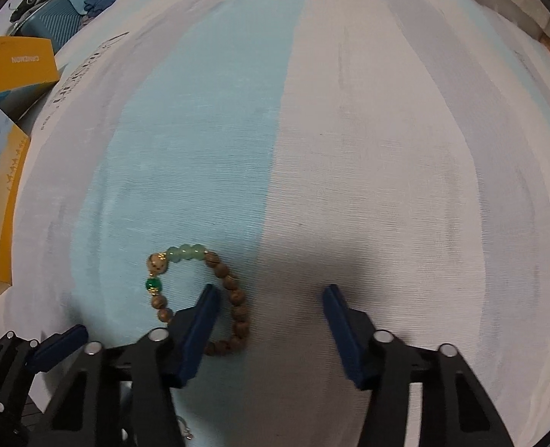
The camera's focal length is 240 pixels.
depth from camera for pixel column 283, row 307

Its depth is about 111 mm.

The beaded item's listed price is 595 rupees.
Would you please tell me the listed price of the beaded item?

595 rupees

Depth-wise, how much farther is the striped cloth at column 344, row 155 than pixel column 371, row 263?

About 20 mm further away.

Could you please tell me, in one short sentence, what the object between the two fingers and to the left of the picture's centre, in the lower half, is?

It is a beaded bracelet with brown and green beads.

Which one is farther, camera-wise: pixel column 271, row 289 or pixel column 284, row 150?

Pixel column 284, row 150, by depth.

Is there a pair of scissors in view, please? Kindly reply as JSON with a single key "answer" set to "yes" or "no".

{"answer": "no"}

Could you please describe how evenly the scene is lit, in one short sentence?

The lighting is dim and uneven, with soft shadows near the gripper.

